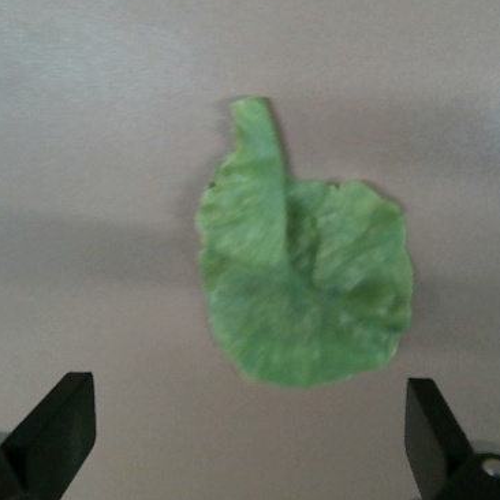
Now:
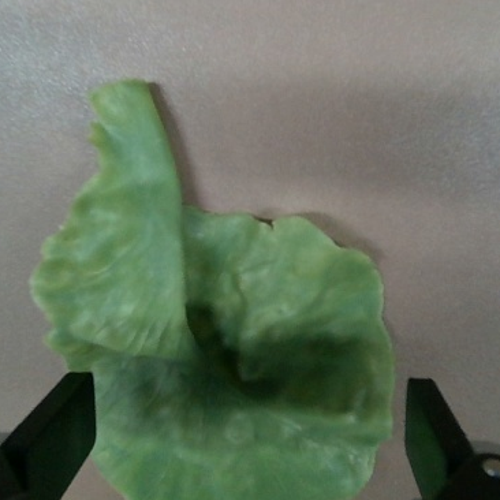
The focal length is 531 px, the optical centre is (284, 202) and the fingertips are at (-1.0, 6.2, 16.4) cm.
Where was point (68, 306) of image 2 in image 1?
[216, 233]
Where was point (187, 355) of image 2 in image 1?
[285, 267]
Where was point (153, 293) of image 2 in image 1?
[267, 226]
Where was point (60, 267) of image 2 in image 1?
[212, 208]
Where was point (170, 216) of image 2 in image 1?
[278, 179]
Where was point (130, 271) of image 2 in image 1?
[254, 212]
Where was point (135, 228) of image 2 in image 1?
[258, 186]
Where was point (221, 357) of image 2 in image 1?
[303, 270]
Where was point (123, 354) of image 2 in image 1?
[246, 265]
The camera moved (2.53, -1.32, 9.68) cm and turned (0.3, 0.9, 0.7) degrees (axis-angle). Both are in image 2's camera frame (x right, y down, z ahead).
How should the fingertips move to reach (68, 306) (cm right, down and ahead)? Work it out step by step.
In image 1: (216, 233)
Lens distortion: small
Without the rotation = (216, 233) rotated by (-0.3, -0.9, -0.7) degrees = (208, 237)
Disparity in x = 208 - 68 = 140 px
Pixels from centre = 208 - 284 = -76 px
Depth = (focal length * move right - pixels from centre * move ahead) / disparity = (531 * 2.53 - (-76) * 9.68) / 140 = (1343.43 - (-735.68)) / 140 = 2079.11 / 140 = 14.9 cm
Right of the camera = (x - centre x) * depth / focal length = (68 - 284) * 14.9 / 531 = -6.1 cm
Down from the camera = (y - centre y) * depth / focal length = (306 - 202) * 14.9 / 531 = 2.9 cm
Offset = (right, down, depth) - fingertips = (-6.1, 2.9, 14.9) - (-1.0, 6.2, 16.4) = (-5.1, -3.3, -1.5) cm
Is that point where the fingertips would close? no
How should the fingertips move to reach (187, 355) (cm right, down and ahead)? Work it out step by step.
In image 1: (285, 267)
Lens distortion: small
Without the rotation = (285, 267) rotated by (-0.3, -0.9, -0.7) degrees = (277, 270)
Disparity in x = 277 - 187 = 90 px
Pixels from centre = 277 - 284 = -7 px
Depth = (focal length * move right - pixels from centre * move ahead) / disparity = (531 * 2.53 - (-7) * 9.68) / 90 = (1343.43 - (-67.76)) / 90 = 1411.19 / 90 = 15.7 cm
Right of the camera = (x - centre x) * depth / focal length = (187 - 284) * 15.7 / 531 = -2.9 cm
Down from the camera = (y - centre y) * depth / focal length = (355 - 202) * 15.7 / 531 = 4.5 cm
Offset = (right, down, depth) - fingertips = (-2.9, 4.5, 15.7) - (-1.0, 6.2, 16.4) = (-1.9, -1.7, -0.7) cm
Is that point where the fingertips would close? maybe
